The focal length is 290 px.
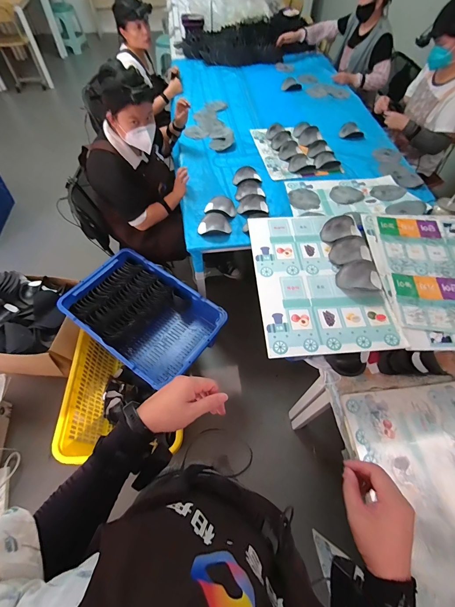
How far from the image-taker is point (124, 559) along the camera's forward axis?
0.268 m

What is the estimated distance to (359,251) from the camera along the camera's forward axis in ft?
3.204

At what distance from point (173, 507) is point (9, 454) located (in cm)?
154.0

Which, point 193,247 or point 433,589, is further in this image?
point 193,247

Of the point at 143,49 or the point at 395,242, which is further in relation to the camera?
the point at 143,49

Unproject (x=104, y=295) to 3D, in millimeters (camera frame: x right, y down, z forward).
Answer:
(-568, -36, 1343)

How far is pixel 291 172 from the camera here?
1.491m

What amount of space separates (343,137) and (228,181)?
2.611 feet

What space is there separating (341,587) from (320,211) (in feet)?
4.155

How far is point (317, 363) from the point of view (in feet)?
3.148

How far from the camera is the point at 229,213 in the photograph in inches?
51.70

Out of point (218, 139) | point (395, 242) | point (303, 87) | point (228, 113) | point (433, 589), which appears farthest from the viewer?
point (303, 87)

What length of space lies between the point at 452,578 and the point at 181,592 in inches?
32.15

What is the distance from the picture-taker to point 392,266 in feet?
3.132

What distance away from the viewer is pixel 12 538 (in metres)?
0.308

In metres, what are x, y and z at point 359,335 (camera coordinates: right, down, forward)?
(0.373, 0.090, 0.822)

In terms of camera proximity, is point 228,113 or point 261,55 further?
point 261,55

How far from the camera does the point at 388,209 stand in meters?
1.285

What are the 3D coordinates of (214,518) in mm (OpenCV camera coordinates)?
(-17, 300, 404)

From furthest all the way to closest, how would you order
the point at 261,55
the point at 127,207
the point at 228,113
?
the point at 261,55, the point at 228,113, the point at 127,207

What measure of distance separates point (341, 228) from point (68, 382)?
128.0cm

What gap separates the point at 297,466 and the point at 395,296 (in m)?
0.945

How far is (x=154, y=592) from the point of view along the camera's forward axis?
0.254 meters
